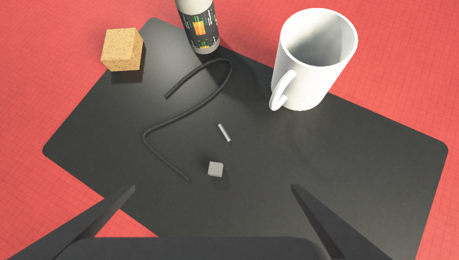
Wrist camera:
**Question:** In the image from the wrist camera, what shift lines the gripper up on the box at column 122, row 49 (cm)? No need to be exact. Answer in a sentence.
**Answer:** The move is 16 cm to the left and 13 cm up.

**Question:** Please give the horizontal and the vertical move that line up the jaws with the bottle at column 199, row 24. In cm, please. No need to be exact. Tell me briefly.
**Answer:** About 3 cm to the left and 16 cm up.

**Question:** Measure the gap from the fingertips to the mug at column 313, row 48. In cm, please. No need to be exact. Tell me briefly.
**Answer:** About 27 cm.

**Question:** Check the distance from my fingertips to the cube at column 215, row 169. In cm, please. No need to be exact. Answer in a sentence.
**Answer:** That's about 17 cm.

